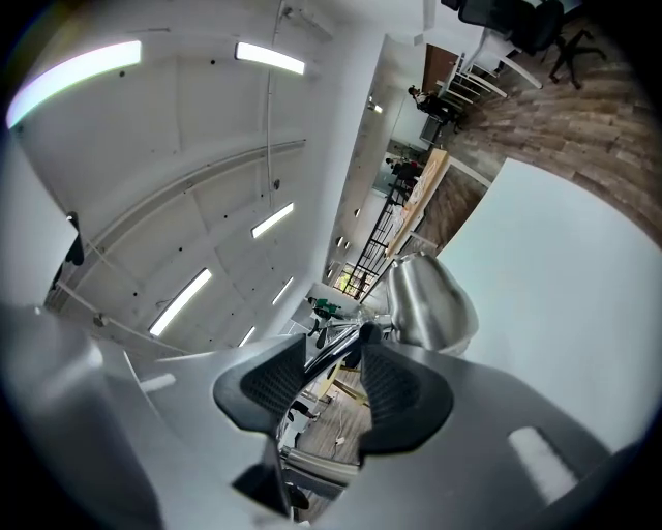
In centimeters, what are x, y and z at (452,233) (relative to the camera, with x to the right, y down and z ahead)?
(163.2, -39.2, 183.9)

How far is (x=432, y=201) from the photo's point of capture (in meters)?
3.201

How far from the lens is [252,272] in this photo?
14.643 ft

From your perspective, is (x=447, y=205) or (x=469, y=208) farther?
(x=447, y=205)

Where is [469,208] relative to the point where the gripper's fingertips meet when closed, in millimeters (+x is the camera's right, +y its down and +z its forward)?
(1753, -745, 1485)

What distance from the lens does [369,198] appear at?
510.2cm

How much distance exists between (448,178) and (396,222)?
237.4 cm

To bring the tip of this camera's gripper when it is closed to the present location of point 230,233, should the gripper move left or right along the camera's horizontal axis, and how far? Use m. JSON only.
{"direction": "left", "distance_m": 2.206}

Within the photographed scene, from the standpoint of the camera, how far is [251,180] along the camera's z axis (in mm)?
2743

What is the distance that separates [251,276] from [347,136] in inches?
181.98

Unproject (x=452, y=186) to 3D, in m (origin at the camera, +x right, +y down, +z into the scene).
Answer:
(2.189, -1.394, 2.320)

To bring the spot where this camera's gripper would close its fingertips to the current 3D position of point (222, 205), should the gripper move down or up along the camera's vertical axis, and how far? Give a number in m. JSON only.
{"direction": "up", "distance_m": 1.095}

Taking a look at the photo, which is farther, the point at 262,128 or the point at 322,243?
the point at 322,243

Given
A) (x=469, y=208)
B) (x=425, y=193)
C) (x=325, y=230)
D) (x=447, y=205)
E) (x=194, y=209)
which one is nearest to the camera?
(x=425, y=193)

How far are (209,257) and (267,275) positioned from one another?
284.9 centimetres

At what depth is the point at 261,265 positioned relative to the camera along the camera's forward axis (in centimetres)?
474.9

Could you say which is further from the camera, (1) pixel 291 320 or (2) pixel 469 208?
(1) pixel 291 320

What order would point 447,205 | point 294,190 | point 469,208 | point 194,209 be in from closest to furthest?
point 469,208, point 194,209, point 447,205, point 294,190

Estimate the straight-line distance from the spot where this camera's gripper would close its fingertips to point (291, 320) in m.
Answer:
5.651

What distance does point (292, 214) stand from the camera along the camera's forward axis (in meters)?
4.749

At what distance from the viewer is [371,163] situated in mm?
4640

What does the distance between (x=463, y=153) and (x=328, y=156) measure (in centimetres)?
295.0

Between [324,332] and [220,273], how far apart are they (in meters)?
2.771

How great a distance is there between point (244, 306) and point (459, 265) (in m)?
5.810

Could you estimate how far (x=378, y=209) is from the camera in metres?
5.052

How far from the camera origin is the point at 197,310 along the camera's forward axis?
2.789 metres

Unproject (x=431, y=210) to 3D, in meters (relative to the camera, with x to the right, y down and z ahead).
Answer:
(2.161, -1.139, 3.047)
